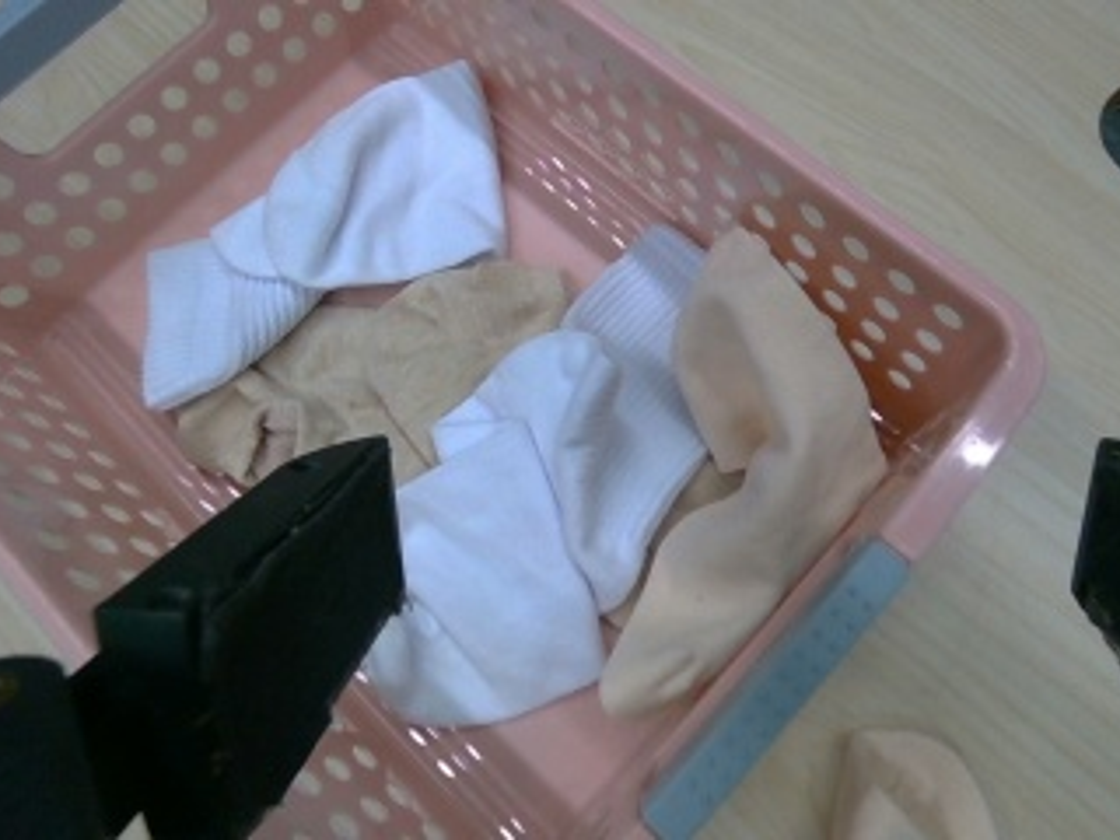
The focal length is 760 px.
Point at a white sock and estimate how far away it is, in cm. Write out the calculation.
Pixel: (488, 649)
Edge pixels: (421, 480), (509, 716)
Apparent size = √((509 − 421)² + (716 − 480)²) = 252 px
True size ≈ 7.9 cm
Depth = focal length × true size ÷ apparent size = 760 × 7.9 ÷ 252 = 23.8 cm
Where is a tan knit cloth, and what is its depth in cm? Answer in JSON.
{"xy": [369, 372], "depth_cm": 25.4}
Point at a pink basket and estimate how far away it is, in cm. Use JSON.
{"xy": [68, 481], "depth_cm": 22.4}
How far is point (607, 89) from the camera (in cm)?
23.5
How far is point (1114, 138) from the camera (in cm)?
29.3
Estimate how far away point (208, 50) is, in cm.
26.6
